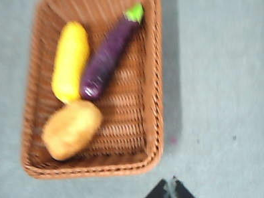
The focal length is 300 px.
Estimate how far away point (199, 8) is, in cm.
49.2
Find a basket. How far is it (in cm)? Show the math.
Location: (148, 68)
Opposite edges: (27, 79), (161, 78)
Size in the image = sqrt((161 - 27)^2 + (79 - 78)^2) = 134 px
True size ≈ 19.2 cm
Distance from the camera = focal length * true size / size in the image = 300 * 19.2 / 134 = 43.0 cm
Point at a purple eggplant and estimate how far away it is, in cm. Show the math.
Location: (106, 55)
Opposite edges: (101, 45), (122, 56)
Size in the image = sqrt((122 - 101)^2 + (56 - 45)^2) = 24 px
True size ≈ 3.4 cm
Distance from the camera = focal length * true size / size in the image = 300 * 3.4 / 24 = 42.5 cm
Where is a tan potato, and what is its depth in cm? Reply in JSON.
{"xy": [72, 129], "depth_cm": 39.6}
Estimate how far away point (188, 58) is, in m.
0.474
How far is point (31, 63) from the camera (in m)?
0.433
